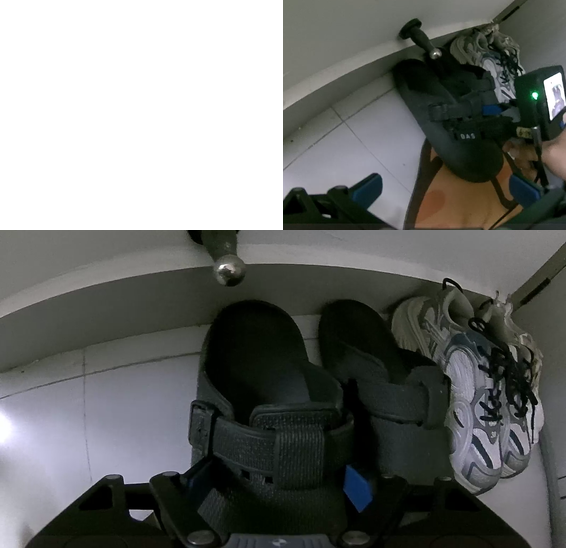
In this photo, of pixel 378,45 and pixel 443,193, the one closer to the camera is pixel 378,45.
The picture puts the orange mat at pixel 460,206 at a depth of 13 inches.
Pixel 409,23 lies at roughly 11 inches from the camera.
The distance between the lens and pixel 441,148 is 13 inches.
